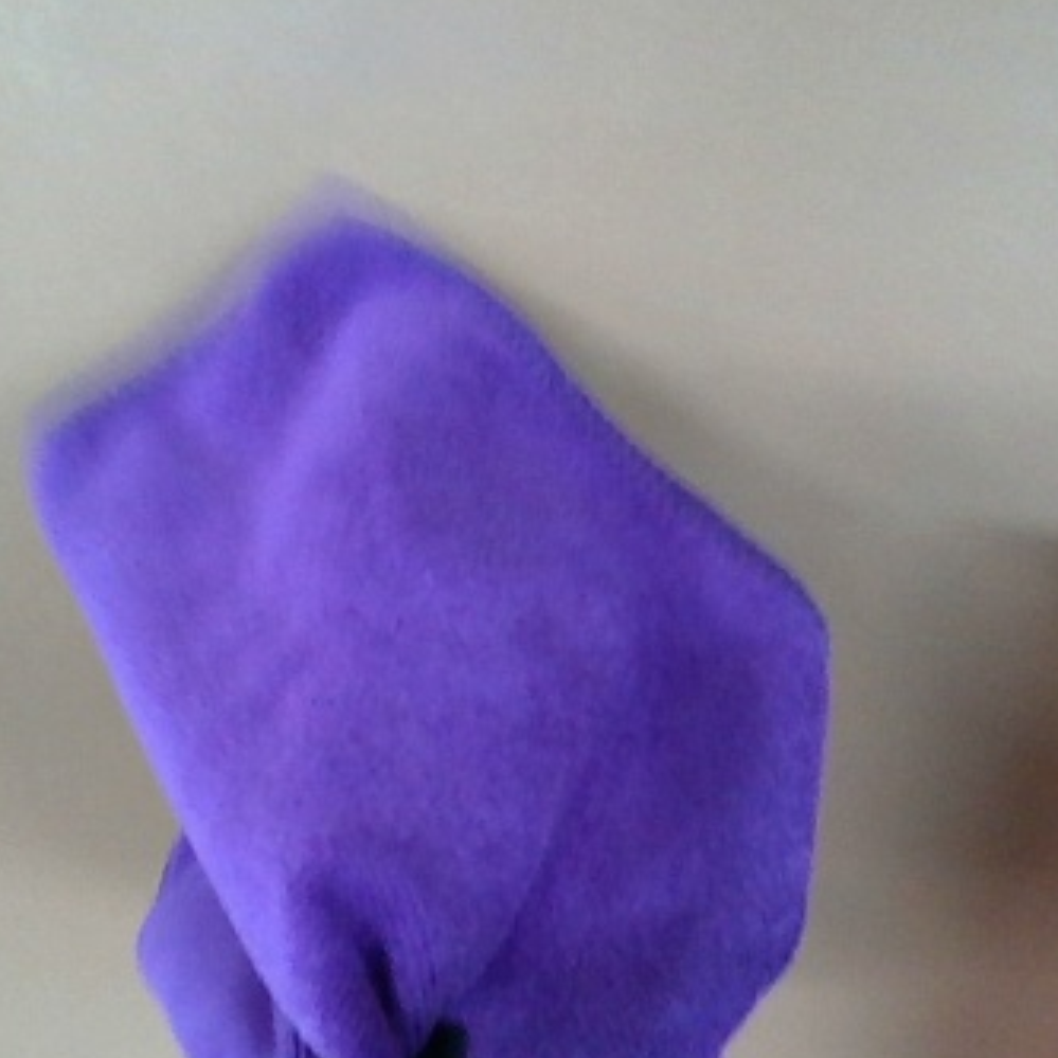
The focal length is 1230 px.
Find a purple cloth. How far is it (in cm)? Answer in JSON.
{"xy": [471, 694], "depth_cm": 19.3}
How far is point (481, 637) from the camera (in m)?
0.199
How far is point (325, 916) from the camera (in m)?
0.171
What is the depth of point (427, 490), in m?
0.225
